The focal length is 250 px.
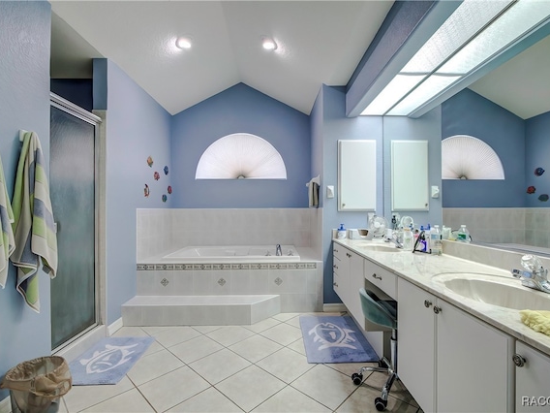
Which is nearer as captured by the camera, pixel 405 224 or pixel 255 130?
pixel 405 224

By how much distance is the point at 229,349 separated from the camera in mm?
2208

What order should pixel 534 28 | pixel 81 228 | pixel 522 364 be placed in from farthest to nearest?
pixel 81 228, pixel 534 28, pixel 522 364

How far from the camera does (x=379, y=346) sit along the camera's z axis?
2011 millimetres

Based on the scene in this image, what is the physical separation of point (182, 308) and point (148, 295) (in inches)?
22.0

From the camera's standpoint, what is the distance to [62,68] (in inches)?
104

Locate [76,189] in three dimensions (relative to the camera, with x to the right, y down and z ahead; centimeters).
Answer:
(-173, -15, 224)

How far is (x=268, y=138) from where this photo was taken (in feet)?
13.4

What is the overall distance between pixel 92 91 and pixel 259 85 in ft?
7.07

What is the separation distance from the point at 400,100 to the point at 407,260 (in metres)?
1.67

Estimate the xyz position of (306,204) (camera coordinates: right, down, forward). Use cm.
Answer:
(53, -4, 409)

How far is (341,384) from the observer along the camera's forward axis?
68.0 inches

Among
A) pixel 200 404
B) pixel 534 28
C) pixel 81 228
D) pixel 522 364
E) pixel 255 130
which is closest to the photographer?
pixel 522 364

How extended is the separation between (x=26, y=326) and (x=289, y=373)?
1749 mm

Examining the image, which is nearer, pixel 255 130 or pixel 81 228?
pixel 81 228

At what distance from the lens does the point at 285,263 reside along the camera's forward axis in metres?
2.99

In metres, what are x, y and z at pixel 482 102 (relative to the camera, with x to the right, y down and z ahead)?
(1.26, -0.63, 1.47)

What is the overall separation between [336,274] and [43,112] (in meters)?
2.91

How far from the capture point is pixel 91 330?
2335 mm

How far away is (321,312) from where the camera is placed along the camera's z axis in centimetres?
295

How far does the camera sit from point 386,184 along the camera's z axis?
291 cm

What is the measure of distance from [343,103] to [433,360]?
8.96 feet

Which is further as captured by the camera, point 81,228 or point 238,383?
point 81,228
